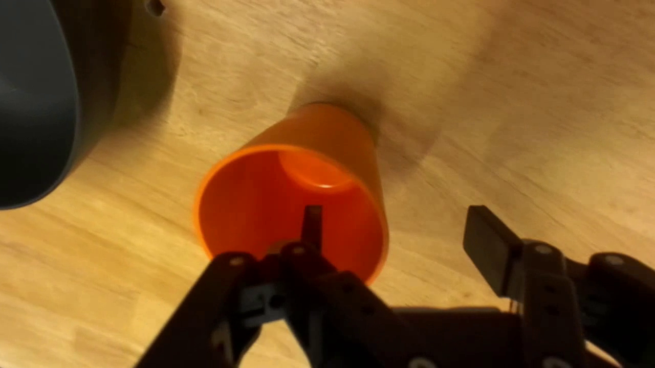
closer: point (40, 85) or point (559, 111):
Point (559, 111).
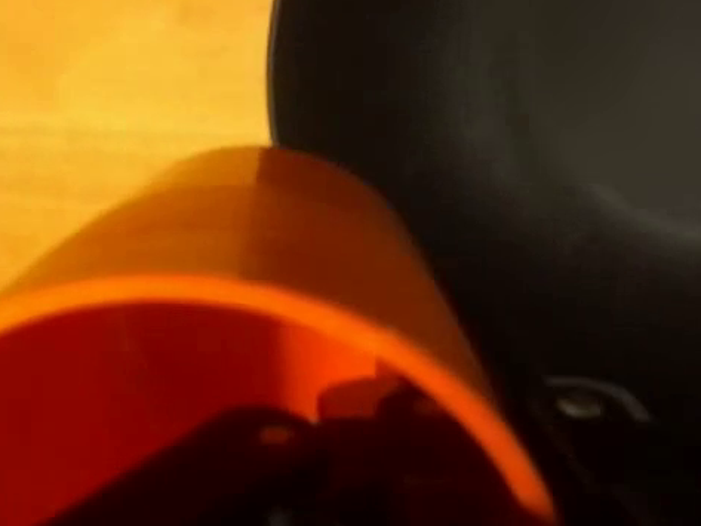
closer: point (609, 351) or point (150, 110):
Point (609, 351).
